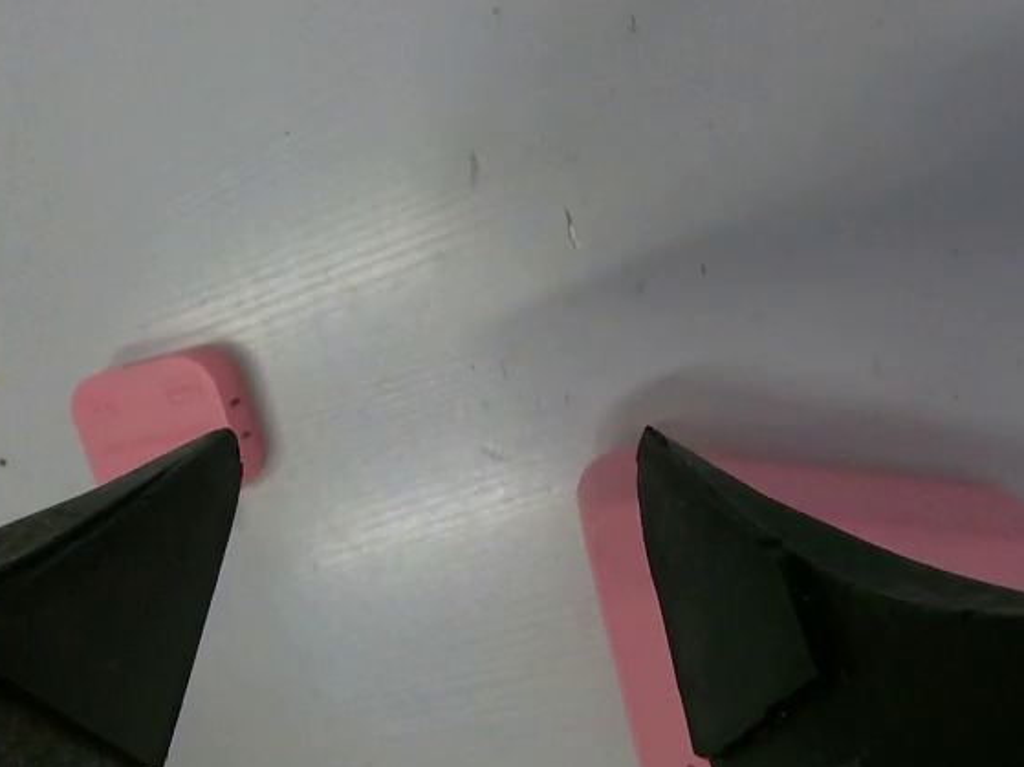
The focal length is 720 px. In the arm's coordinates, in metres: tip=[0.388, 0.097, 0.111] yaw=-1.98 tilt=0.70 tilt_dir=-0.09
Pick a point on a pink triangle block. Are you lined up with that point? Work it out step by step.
Pink triangle block: pixel (968, 529)
Going straight down, the gripper lands at: (521, 356)
Offset right in the picture: about 0.129 m
Offset up in the picture: about -0.037 m
Picture right, in the arm's axes = (cos(yaw), sin(yaw)) = (cos(-1.98), sin(-1.98)) = (-0.398, -0.917)
Picture up, in the arm's axes = (-sin(yaw), cos(yaw)) = (0.917, -0.398)
Move = offset right * picture right + offset up * picture up = 0.129 * (-0.398, -0.917) + (-0.037) * (0.917, -0.398) = (-0.085, -0.104) m
Target = tip + move = (0.388, 0.097) + (-0.085, -0.104) = (0.303, -0.007) m
Distance to move = sqrt((-0.085)^2 + (-0.104)^2) = 0.134 m
Lined up (within 0.02 m)? 0.134 >= 0.02, so no
